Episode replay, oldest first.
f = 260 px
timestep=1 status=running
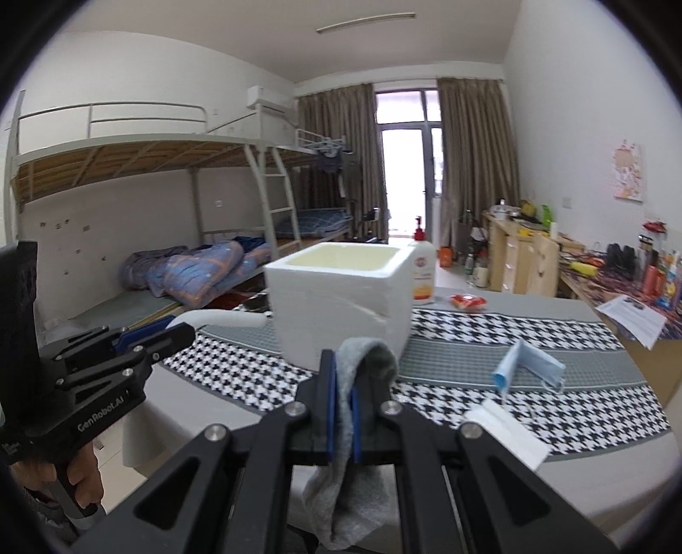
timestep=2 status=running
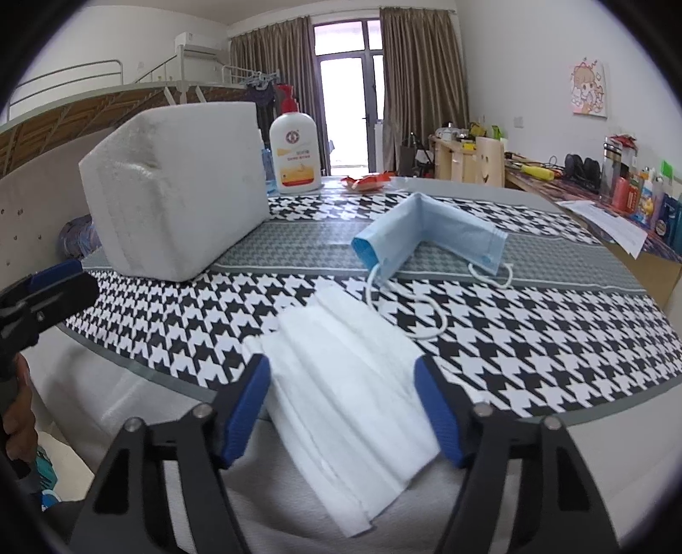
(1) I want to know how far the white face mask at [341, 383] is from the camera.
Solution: about 11.4 cm
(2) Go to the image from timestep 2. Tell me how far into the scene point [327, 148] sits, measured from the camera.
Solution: about 337.8 cm
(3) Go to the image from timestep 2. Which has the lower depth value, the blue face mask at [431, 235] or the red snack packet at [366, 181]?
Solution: the blue face mask
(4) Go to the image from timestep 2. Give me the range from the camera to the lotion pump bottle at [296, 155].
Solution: about 39.1 cm
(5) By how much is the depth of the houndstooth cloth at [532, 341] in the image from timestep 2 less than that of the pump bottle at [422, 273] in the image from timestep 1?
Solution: 41.6 cm
